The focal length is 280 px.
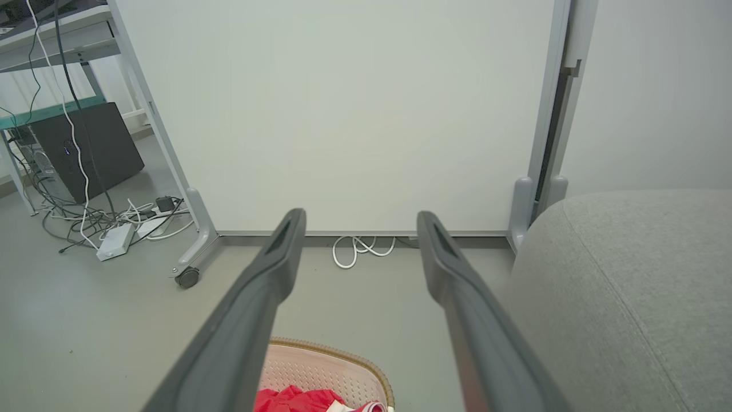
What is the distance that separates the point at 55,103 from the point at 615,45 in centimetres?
211.2

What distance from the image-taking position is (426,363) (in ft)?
1.841

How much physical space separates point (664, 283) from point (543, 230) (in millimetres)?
169

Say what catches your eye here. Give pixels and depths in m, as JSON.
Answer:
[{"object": "dark computer tower", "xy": [86, 148], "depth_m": 1.433}]

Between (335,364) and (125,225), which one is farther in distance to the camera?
(125,225)

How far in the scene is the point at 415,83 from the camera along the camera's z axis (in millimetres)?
618

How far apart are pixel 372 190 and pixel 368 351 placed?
39.6 centimetres

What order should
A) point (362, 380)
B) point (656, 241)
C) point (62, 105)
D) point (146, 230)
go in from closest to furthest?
point (656, 241)
point (362, 380)
point (146, 230)
point (62, 105)

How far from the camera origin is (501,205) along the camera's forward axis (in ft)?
2.416

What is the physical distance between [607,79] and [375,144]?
20.03 inches

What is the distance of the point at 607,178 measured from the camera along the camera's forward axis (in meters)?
0.657

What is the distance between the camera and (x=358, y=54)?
606mm

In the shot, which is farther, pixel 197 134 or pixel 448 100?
pixel 197 134

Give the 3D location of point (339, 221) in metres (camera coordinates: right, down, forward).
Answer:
(-0.074, 0.052, 0.843)

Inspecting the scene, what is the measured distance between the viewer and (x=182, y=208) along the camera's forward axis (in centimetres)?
127.0

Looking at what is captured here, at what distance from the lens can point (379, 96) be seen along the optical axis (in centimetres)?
64.4

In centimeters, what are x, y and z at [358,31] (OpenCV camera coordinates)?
(-1.2, -36.3, 58.3)

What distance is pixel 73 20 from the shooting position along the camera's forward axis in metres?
0.731
